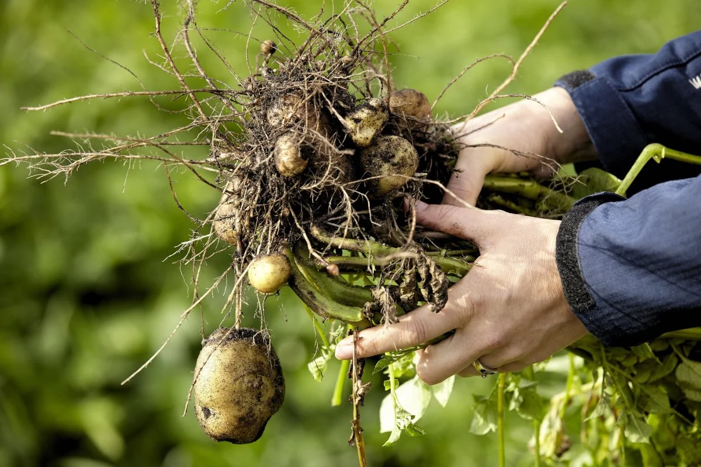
Do you know how wide the potato near x=238, y=385 is? Answer in mm. Just the number.
Answer:
69
What's the distance from my viewpoint to the potato near x=238, y=385? Answer in mm. Just the number.
Answer:
727
How much is the distance from the thick green stem near x=379, y=252 to the potato near x=238, y=385? Answer in mm. Just the number.
Answer:
147
